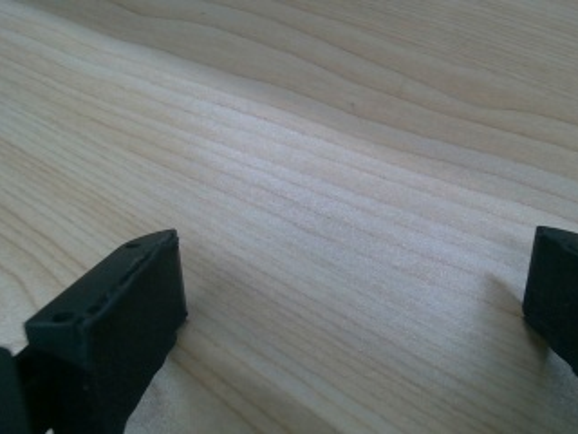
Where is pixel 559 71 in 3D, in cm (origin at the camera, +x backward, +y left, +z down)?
(-13.4, -9.8, -5.3)

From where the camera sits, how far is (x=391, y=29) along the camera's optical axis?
148 millimetres

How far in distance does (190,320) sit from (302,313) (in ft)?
0.094

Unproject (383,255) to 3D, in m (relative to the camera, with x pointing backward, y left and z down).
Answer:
(-0.106, -0.026, 0.011)

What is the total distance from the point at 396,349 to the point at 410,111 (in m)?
0.078

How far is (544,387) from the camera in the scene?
0.289ft

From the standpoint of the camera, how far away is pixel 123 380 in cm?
6.6

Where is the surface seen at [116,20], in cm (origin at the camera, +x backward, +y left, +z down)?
(-15.9, 6.7, -7.7)

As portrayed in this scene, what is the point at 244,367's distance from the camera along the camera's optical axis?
96mm

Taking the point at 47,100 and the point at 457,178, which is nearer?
the point at 457,178

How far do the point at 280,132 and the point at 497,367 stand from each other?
0.298 feet

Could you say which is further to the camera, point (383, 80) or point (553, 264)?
point (383, 80)

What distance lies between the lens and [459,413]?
8.7 cm

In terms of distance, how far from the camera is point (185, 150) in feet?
0.418

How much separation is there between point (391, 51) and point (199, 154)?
0.262 feet

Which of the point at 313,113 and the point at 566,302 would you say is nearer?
the point at 566,302

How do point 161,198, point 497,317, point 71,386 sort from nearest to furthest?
1. point 71,386
2. point 497,317
3. point 161,198

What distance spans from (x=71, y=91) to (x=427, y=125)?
0.123 m

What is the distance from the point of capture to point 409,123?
0.416 feet

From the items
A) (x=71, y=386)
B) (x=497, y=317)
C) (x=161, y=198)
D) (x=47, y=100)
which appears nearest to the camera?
(x=71, y=386)

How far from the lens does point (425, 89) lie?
133mm

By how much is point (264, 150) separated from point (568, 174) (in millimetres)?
95

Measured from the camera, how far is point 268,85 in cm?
13.8
